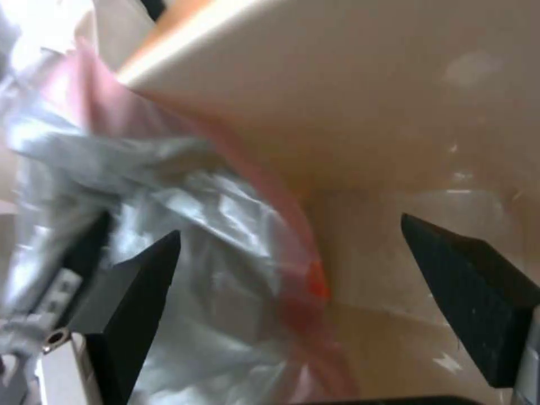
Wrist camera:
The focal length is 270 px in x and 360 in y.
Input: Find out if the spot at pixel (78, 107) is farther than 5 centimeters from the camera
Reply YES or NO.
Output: YES
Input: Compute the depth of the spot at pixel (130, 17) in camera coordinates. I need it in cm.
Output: about 56.5 centimeters
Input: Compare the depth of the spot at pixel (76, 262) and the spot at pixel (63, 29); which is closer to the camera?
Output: the spot at pixel (76, 262)
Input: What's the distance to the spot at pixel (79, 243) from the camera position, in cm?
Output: about 17.3 centimeters
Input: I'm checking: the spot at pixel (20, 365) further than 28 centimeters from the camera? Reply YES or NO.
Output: NO
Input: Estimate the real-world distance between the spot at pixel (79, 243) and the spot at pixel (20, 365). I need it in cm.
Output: about 5.5 centimeters
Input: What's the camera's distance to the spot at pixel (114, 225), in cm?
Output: about 17.7 centimeters
